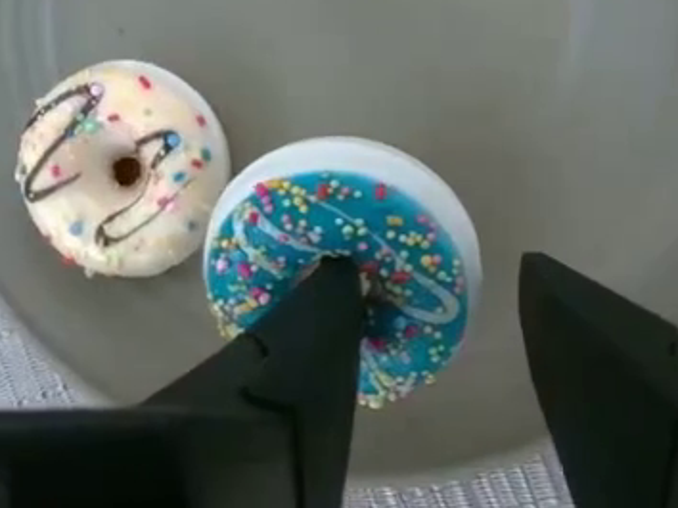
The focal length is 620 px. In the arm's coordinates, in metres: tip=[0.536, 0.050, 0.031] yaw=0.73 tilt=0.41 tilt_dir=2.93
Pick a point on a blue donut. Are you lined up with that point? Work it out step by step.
Blue donut: at (313, 215)
Going straight down, the gripper lands at: (441, 274)
Gap right in the picture ≈ -0.017 m
Gap up in the picture ≈ 0.011 m
Picture right, in the arm's axes = (cos(yaw), sin(yaw)) = (cos(0.73), sin(0.73)) = (0.745, 0.667)
Picture up, in the arm's axes = (-sin(yaw), cos(yaw)) = (-0.667, 0.745)
Move = gap right * picture right + gap up * picture up = -0.017 * (0.745, 0.667) + 0.011 * (-0.667, 0.745) = (-0.020, -0.003) m
Goal = tip + move = (0.536, 0.050) + (-0.020, -0.003) = (0.516, 0.047) m
Length of the move = sqrt((-0.020)^2 + (-0.003)^2) = 0.02022 m
Lined up (within 0.02 m)? 0.02022 >= 0.02, so no
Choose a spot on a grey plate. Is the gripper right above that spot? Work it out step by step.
Grey plate: at (602, 48)
Going straight down, the gripper lands at: (441, 274)
Gap right in the picture ≈ 0.030 m
Gap up in the picture ≈ 0.042 m
Picture right, in the arm's axes = (cos(yaw), sin(yaw)) = (cos(0.73), sin(0.73)) = (0.745, 0.667)
Picture up, in the arm's axes = (-sin(yaw), cos(yaw)) = (-0.667, 0.745)
Move = gap right * picture right + gap up * picture up = 0.030 * (0.745, 0.667) + 0.042 * (-0.667, 0.745) = (-0.006, 0.051) m
Goal = tip + move = (0.536, 0.050) + (-0.006, 0.051) = (0.530, 0.101) m
Length of the move = sqrt((-0.006)^2 + 0.051^2) = 0.051 m
Lined up (within 0.02 m)? 0.051 >= 0.02, so no
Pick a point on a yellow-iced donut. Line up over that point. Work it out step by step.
Yellow-iced donut: at (121, 154)
Going straight down, the gripper lands at: (441, 274)
Gap right in the picture ≈ -0.075 m
Gap up in the picture ≈ 0.020 m
Picture right, in the arm's axes = (cos(yaw), sin(yaw)) = (cos(0.73), sin(0.73)) = (0.745, 0.667)
Picture up, in the arm's axes = (-sin(yaw), cos(yaw)) = (-0.667, 0.745)
Move = gap right * picture right + gap up * picture up = -0.075 * (0.745, 0.667) + 0.020 * (-0.667, 0.745) = (-0.069, -0.035) m
Goal = tip + move = (0.536, 0.050) + (-0.069, -0.035) = (0.467, 0.015) m
Length of the move = sqrt((-0.069)^2 + (-0.035)^2) = 0.077 m
Already lined up (within 0.02 m)? 0.077 >= 0.02, so no
